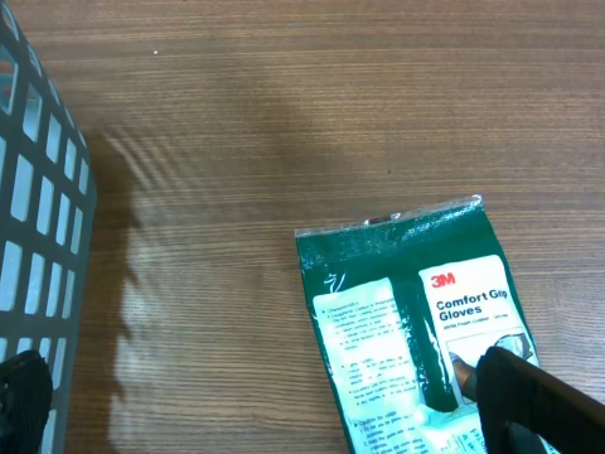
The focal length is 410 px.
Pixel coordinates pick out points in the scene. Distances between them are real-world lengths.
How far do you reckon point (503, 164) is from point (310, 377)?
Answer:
~0.208 m.
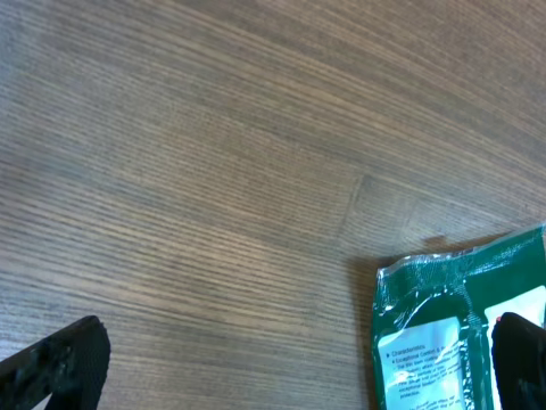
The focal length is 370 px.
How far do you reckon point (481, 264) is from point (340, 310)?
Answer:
~0.093 m.
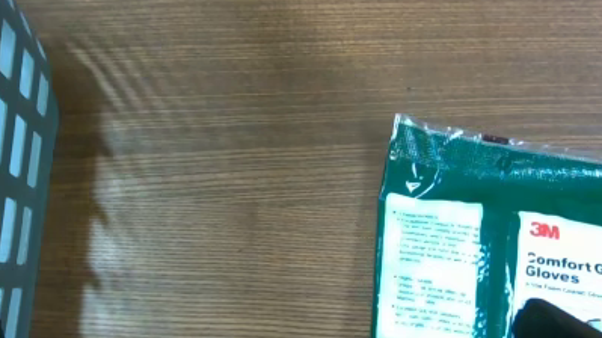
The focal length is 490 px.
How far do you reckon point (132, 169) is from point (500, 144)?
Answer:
~0.213 m.
